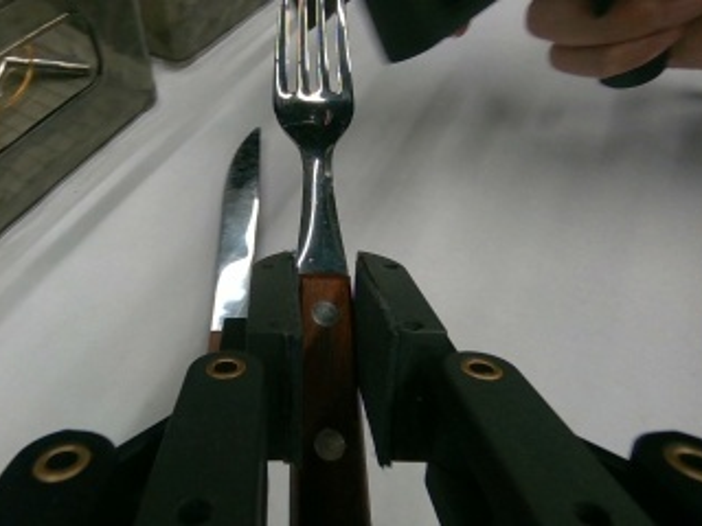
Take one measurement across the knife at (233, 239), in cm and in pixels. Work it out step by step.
Real span ≈ 1.4 cm
Edge pixels: (220, 238), (255, 242)
Span in the image = √((255 − 220)² + (242 − 238)²) = 35 px
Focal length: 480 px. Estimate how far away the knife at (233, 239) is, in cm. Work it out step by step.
Depth = focal length × real span / span in the image = 480 × 1.4 / 35 = 19.2 cm
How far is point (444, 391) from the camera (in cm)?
6.7
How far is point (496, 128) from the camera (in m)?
0.245
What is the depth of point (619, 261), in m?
0.199
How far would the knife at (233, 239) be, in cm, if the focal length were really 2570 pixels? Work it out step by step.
Depth = focal length × real span / span in the image = 2570 × 1.4 / 35 = 102.8 cm
